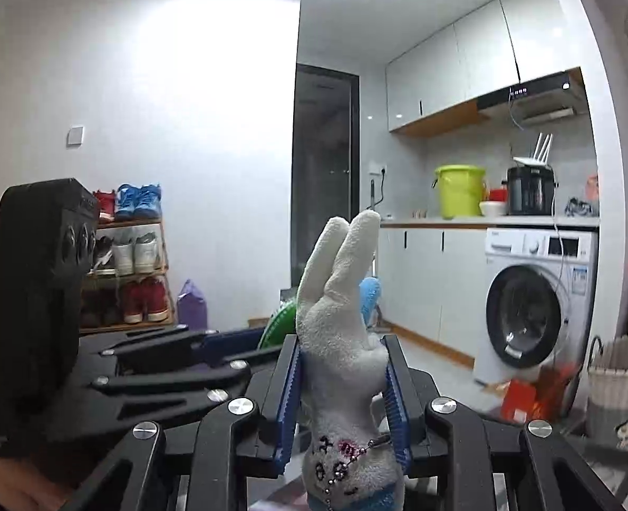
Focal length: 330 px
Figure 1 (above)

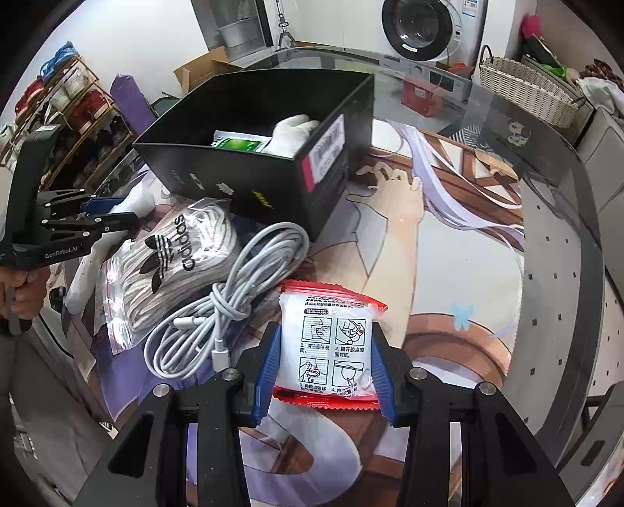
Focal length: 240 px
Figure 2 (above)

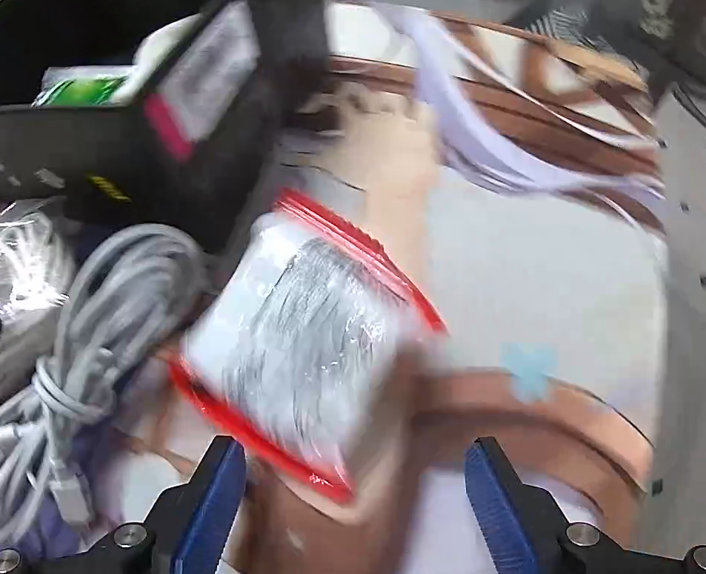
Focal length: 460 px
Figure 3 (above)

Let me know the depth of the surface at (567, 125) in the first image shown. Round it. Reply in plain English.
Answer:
Roughly 1.4 m from the viewpoint.
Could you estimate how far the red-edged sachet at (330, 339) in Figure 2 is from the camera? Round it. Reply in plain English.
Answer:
Depth: 0.1 m.
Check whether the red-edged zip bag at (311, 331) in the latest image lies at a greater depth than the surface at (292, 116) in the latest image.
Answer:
No.
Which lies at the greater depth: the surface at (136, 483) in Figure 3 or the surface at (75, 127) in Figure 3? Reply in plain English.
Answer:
The more distant is the surface at (136, 483) in Figure 3.
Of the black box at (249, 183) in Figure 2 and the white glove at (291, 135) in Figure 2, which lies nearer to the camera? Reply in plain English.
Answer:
It's the black box.
